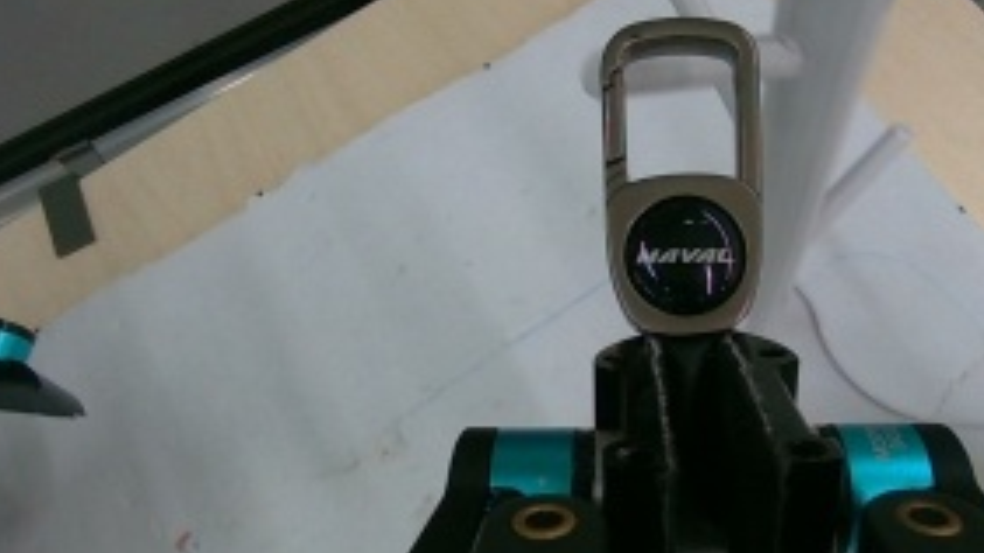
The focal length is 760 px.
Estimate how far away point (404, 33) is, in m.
0.392
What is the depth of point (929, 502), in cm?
7.3
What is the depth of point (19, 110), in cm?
103.2
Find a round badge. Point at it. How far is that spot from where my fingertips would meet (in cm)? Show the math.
Where the fingertips would meet: at (668, 414), depth ~ 11.2 cm
Round badge: at (684, 243), depth ~ 12.2 cm
Ahead = object depth - fingertip depth = 12.2 - 11.2 = 1.0 cm
Right of the fingertips ~ 0.3 cm
Down from the fingertips ~ -2.7 cm
Distance = sqrt(ahead**2 + right**2 + down**2) = sqrt(1.0**2 + 0.3**2 + (-2.7)**2) = 2.9 cm
